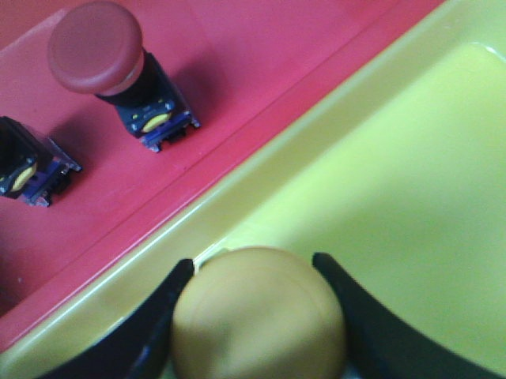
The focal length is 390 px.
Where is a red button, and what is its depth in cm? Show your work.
Pixel: (96, 43)
Edges: (64, 16), (125, 77)
Apparent size = √((125 − 64)² + (77 − 16)²) = 86 px
Actual size ≈ 3.5 cm
Distance = focal length × actual size / apparent size = 390 × 3.5 / 86 = 15.9 cm
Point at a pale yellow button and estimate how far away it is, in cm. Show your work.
Pixel: (258, 316)
Edges: (174, 313), (341, 313)
Apparent size = 341 − 174 = 167 px
Actual size ≈ 3.6 cm
Distance = focal length × actual size / apparent size = 390 × 3.6 / 167 = 8.4 cm
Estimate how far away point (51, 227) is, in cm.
22.4
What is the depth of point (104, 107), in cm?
23.5
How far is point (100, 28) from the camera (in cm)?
15.2
